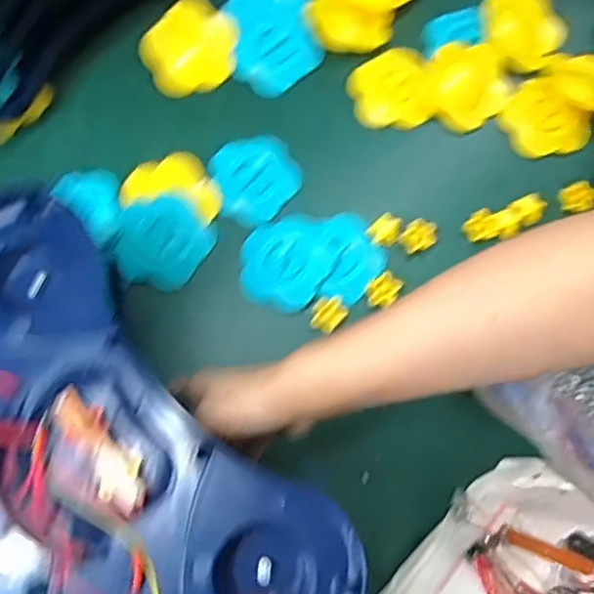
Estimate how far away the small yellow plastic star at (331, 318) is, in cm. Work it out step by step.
Edge pixels: (340, 300), (313, 328)
Real span ≈ 3.4 cm
Span in pixels = √((340 − 313)² + (328 − 300)²) = 39 px
Focal length ≈ 610 px
Depth = focal length × real span / span in pixels = 610 × 3.4 / 39 = 53.2 cm
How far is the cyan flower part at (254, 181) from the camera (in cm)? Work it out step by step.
Edge pixels: (208, 171), (302, 171)
Real span ≈ 8.6 cm
Span in pixels = 302 − 208 = 94 px
Depth = focal length × real span / span in pixels = 610 × 8.6 / 94 = 55.8 cm
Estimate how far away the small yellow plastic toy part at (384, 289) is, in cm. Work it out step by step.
Edge pixels: (395, 276), (370, 307)
Real span ≈ 3.4 cm
Span in pixels = √((395 − 370)² + (307 − 276)²) = 40 px
Depth = focal length × real span / span in pixels = 610 × 3.4 / 40 = 51.9 cm
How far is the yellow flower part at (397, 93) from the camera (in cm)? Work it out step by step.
Edge pixels: (346, 88), (433, 88)
Real span ≈ 8.3 cm
Span in pixels = 433 − 346 = 87 px
Depth = focal length × real span / span in pixels = 610 × 8.3 / 87 = 58.2 cm
